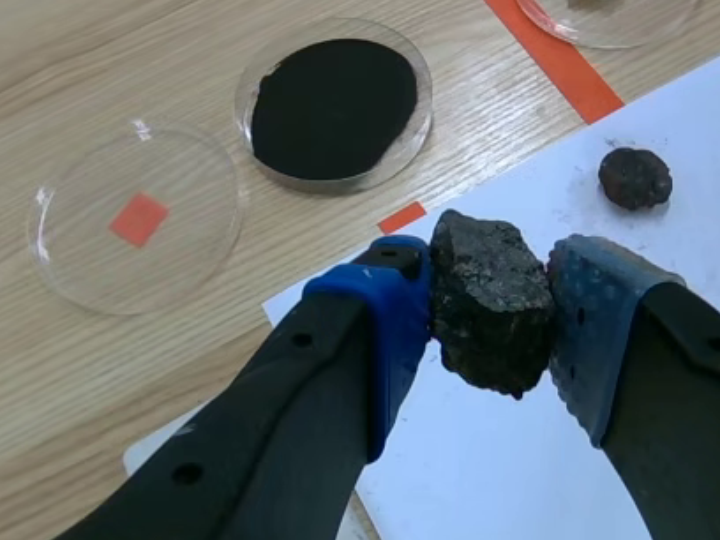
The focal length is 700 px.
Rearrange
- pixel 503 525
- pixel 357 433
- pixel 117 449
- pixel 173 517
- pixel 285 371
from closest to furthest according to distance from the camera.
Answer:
1. pixel 173 517
2. pixel 285 371
3. pixel 357 433
4. pixel 503 525
5. pixel 117 449

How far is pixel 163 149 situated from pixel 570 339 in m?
0.250

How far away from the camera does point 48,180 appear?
33.7 centimetres

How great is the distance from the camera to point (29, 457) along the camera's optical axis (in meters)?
0.279

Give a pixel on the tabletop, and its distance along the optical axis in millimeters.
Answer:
[37, 18], 387 millimeters

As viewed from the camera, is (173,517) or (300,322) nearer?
(173,517)

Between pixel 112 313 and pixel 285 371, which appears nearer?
pixel 285 371

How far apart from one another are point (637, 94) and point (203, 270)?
206 mm

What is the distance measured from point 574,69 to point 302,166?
13.2cm

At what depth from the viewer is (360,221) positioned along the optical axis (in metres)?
0.298

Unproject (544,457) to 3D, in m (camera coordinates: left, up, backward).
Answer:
(-0.066, -0.067, -0.243)

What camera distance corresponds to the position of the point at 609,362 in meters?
0.117

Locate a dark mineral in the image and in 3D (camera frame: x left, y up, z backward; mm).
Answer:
[486, 297], at (-25, -5, -133)

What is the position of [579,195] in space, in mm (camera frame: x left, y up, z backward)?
(-92, 32, -284)

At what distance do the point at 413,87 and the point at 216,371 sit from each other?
0.154 metres

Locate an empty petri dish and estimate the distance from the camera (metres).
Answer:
[138,216], 0.319 metres

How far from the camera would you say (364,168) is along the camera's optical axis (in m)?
0.306

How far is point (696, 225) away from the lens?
26.9 centimetres

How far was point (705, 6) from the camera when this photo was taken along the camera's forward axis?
1.034ft

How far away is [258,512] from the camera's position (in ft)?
0.262
